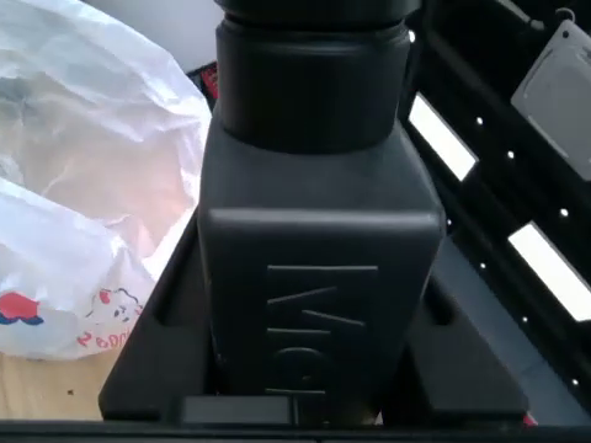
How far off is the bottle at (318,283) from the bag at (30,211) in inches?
Approximately 7.9 in.
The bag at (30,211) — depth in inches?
That's 7.9 in.
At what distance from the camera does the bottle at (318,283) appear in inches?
It's 2.5 in away.
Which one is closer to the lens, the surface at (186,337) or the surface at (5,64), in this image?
It's the surface at (186,337).
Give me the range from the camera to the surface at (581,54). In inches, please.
100.6 in or so.
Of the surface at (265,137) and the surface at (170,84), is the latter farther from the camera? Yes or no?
Yes.
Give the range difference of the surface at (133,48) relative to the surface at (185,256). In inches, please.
by 9.4 in
